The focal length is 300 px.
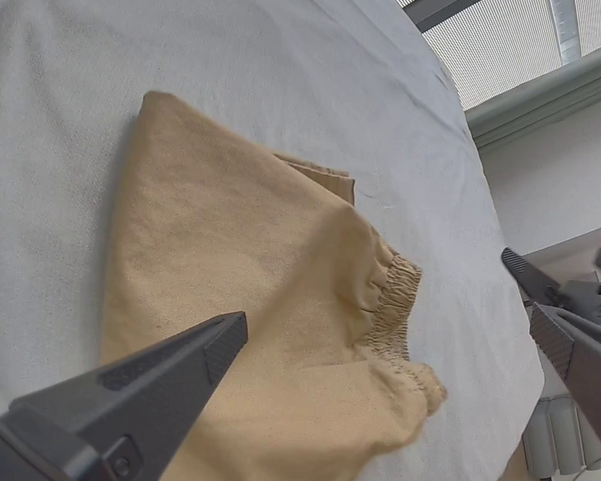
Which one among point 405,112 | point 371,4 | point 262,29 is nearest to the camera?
point 262,29

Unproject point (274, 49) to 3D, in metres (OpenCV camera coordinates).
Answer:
(-0.038, -0.200, 0.291)

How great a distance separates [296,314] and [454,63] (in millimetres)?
1557

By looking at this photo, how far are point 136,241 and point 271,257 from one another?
0.07 m

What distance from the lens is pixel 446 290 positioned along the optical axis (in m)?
0.43

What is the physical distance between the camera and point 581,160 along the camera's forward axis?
1.28 m

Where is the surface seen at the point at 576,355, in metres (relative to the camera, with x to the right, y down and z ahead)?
(0.069, 0.036, 0.060)

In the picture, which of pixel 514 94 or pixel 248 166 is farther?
pixel 514 94

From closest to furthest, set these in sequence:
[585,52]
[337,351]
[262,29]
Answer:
1. [337,351]
2. [262,29]
3. [585,52]

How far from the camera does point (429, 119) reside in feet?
2.14

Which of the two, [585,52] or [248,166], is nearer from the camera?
[248,166]

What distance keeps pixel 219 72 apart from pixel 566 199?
1.97 metres

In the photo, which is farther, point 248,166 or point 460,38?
point 460,38

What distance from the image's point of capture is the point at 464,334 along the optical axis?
0.43m

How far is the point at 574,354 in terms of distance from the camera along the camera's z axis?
61mm

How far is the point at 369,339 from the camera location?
0.26 m

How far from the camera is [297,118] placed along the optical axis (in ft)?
0.97

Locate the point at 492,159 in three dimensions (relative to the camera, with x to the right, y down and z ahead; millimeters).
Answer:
(1264, -501, 1712)

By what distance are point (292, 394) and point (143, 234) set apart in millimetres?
115

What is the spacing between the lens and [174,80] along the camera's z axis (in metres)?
0.21

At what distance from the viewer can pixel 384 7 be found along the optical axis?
0.71m

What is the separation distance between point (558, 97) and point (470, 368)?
1746mm

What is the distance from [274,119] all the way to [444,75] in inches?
45.26
